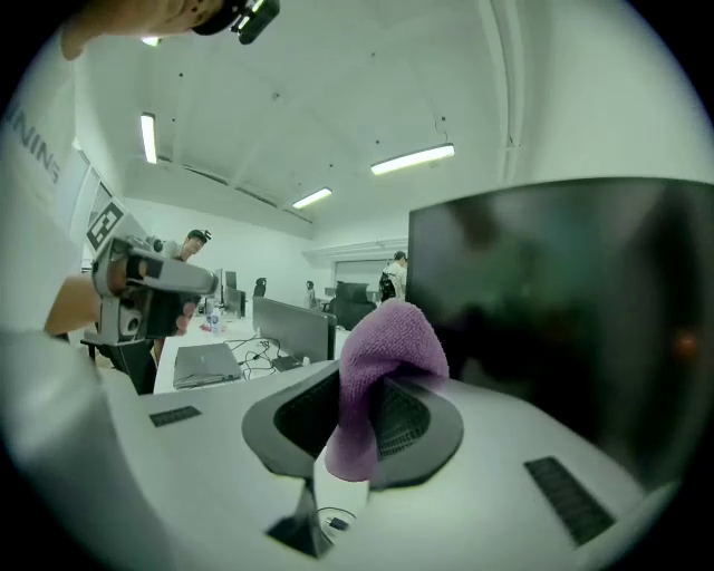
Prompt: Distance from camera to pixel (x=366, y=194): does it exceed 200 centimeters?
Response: Yes

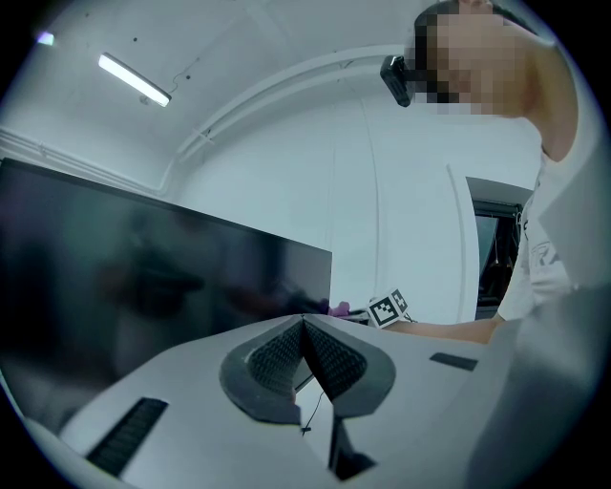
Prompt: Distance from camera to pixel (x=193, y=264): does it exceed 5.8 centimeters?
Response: Yes

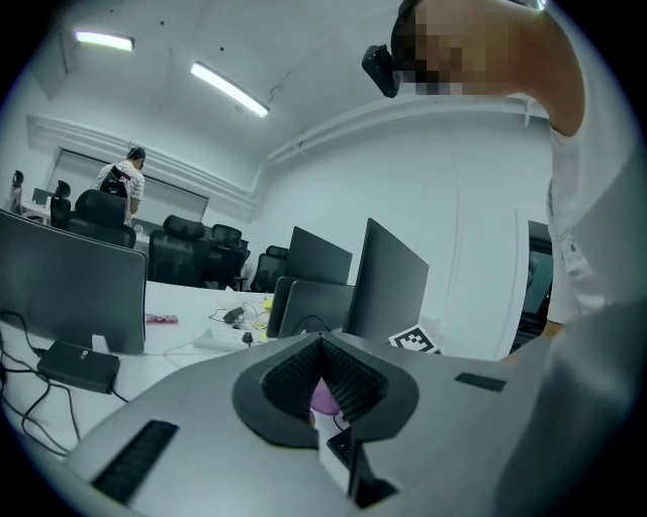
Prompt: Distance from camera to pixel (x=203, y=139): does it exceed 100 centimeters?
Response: Yes

